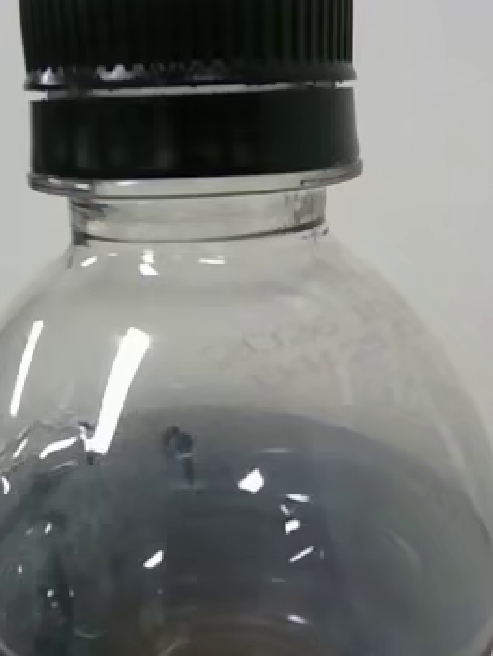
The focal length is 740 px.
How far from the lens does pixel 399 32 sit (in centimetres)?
37.3

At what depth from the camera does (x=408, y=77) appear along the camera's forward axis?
374mm

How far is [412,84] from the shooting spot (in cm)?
37.4

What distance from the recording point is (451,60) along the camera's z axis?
365 mm
